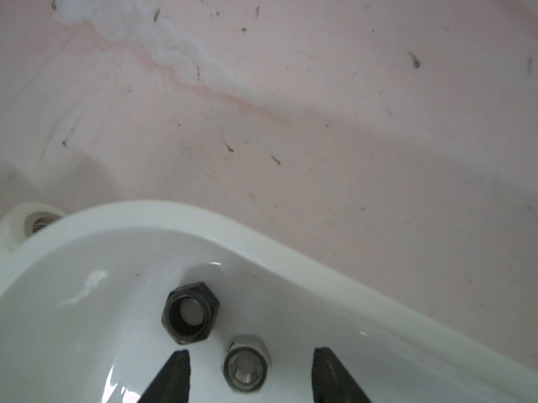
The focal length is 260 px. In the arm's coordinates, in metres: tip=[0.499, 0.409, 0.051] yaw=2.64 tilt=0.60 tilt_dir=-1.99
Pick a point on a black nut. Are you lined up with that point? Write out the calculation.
Black nut: at (191, 306)
Spot straight below the gripper: (251, 354)
Error right in the picture: about -0.026 m
Error up in the picture: about 0.016 m
Picture right, in the arm's axes = (cos(yaw), sin(yaw)) = (cos(2.64), sin(2.64)) = (-0.877, 0.481)
Picture up, in the arm's axes = (-sin(yaw), cos(yaw)) = (-0.481, -0.877)
Move = error right * picture right + error up * picture up = -0.026 * (-0.877, 0.481) + 0.016 * (-0.481, -0.877) = (0.015, -0.027) m
New position = tip + move = (0.499, 0.409) + (0.015, -0.027) = (0.514, 0.382) m
Length of the move = sqrt(0.015^2 + (-0.027)^2) = 0.031 m
Lined up (within 0.02 m)? 0.031 >= 0.02, so no
